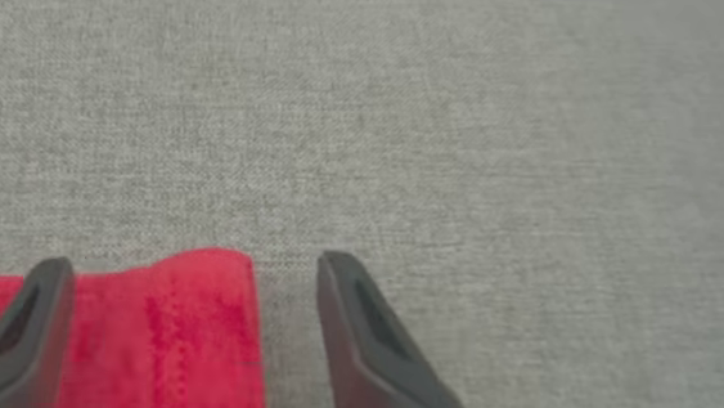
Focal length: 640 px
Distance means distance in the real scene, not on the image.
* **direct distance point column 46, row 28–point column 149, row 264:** 5.7 cm
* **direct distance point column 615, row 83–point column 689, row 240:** 3.5 cm
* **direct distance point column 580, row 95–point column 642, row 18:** 3.0 cm
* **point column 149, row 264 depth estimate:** 10.4 cm
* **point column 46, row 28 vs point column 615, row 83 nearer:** point column 46, row 28
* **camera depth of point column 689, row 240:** 13.4 cm
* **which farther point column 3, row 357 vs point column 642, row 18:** point column 642, row 18
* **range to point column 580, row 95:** 14.4 cm
